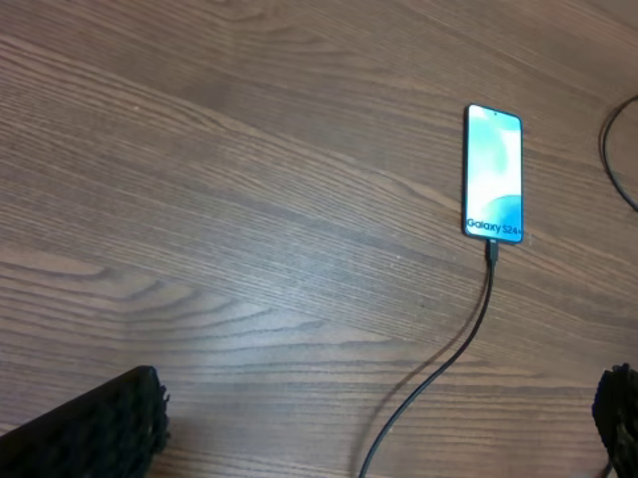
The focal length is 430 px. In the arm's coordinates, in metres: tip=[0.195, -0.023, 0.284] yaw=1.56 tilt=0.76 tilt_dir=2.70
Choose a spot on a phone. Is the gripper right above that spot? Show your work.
Phone: pixel (495, 221)
Going straight down, the gripper lands at: (239, 350)
Error right in the image ≈ 0.259 m
Error up in the image ≈ 0.139 m
Image right, in the arm's axes = (cos(yaw), sin(yaw)) = (cos(1.56), sin(1.56)) = (0.011, 1.000)
Image up, in the arm's axes = (-sin(yaw), cos(yaw)) = (-1.000, 0.011)
Move = error right · image right + error up · image up = 0.259 · (0.011, 1.000) + 0.139 · (-1.000, 0.011) = (-0.136, 0.261) m
New position = tip + move = (0.195, -0.023) + (-0.136, 0.261) = (0.059, 0.238) m
Length of the move = √((-0.136)² + 0.261²) = 0.294 m
Lined up (within 0.02 m)? 0.294 ≥ 0.02, so no
